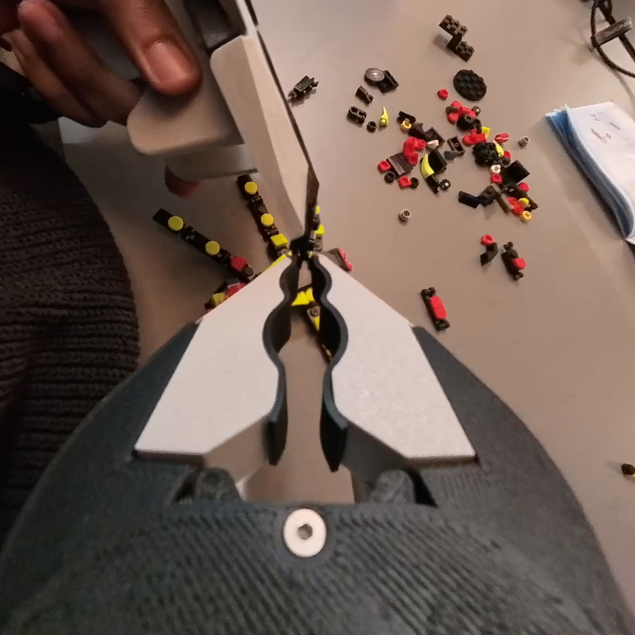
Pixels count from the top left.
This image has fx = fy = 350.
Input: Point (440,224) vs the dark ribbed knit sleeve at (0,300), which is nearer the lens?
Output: the dark ribbed knit sleeve at (0,300)
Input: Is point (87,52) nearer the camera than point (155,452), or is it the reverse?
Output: point (155,452)
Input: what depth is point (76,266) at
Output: 14.5 cm
